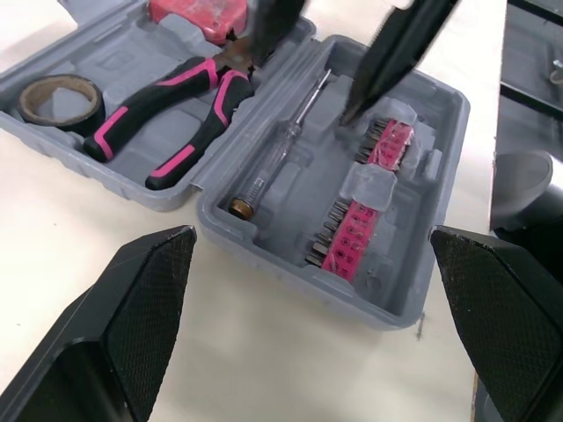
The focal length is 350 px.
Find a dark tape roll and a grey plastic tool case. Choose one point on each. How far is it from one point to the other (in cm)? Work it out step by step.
Dark tape roll: at (41, 88), depth ~ 19.4 cm
Grey plastic tool case: at (118, 48), depth ~ 22.9 cm
Difference across the image ~ 4.7 cm
Depth difference = 22.9 - 19.4 = 3.5 cm
Straight-line distance = sqrt(difference across the image**2 + depth difference**2) = sqrt(4.7**2 + 3.5**2) = 5.9 cm
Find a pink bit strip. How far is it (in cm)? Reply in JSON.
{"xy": [354, 232], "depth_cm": 18.2}
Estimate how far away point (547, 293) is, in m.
0.063
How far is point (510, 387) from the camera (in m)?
0.067
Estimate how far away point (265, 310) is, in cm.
16.4
